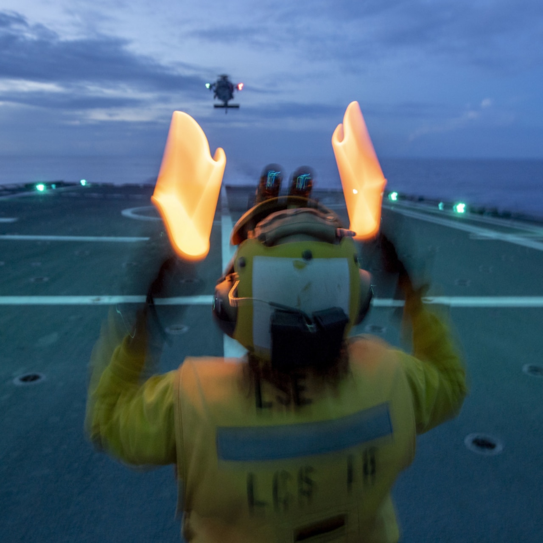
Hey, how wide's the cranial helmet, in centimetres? 24.8
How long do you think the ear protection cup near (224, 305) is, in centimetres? 10.5
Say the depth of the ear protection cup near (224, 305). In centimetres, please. 109.1
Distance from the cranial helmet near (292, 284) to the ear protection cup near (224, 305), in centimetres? 16.1
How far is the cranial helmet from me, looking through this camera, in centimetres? 98.6
